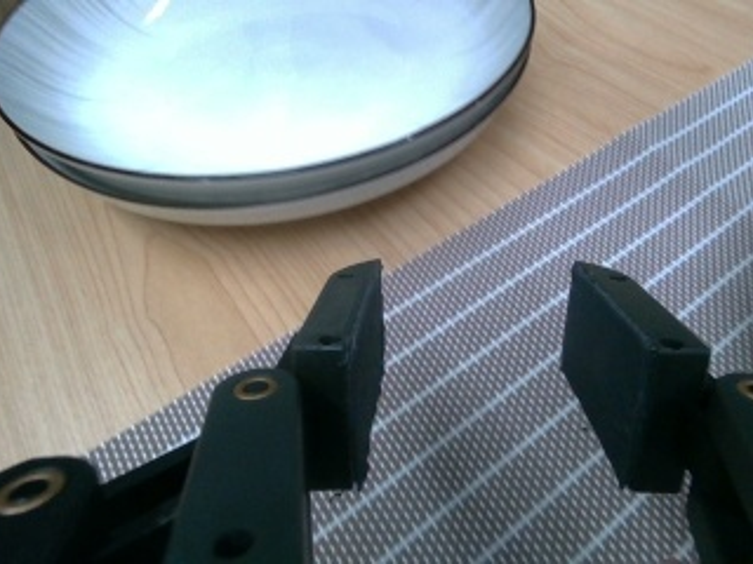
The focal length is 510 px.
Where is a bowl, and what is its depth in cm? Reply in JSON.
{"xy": [241, 111], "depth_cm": 19.1}
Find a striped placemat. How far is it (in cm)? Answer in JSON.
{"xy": [676, 207], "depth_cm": 17.1}
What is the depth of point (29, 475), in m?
0.054
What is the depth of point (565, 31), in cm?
23.7
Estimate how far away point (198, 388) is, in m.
0.135
